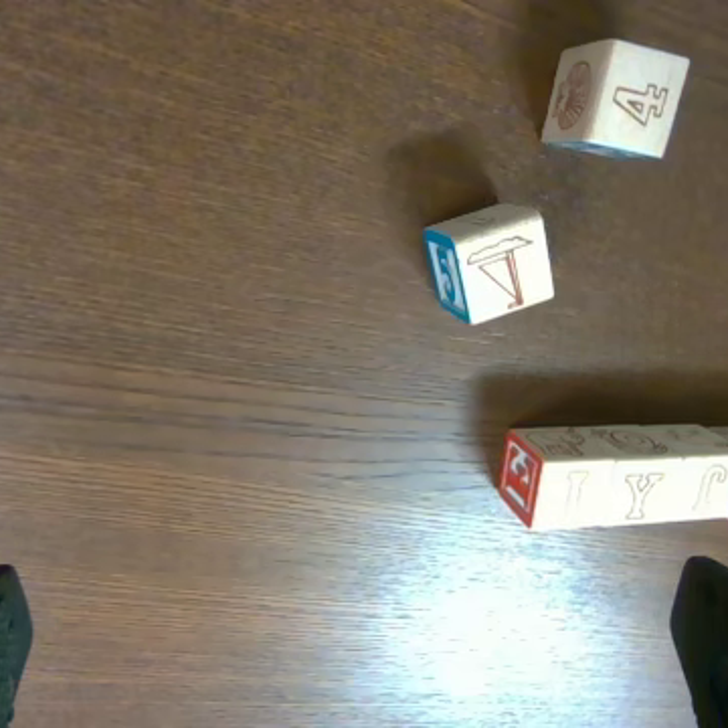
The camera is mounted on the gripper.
**Question:** For the fingers to point straight at the line drawing at (496, 255), how much horizontal and vertical travel is needed?
**Answer:** Shift 4.5 centimetres to the right and 1.2 centimetres up.

**Question:** How much more must the gripper move forward for its fingers to be level with the line drawing at (496, 255)?
**Answer:** Around 13.1 centimetres forward.

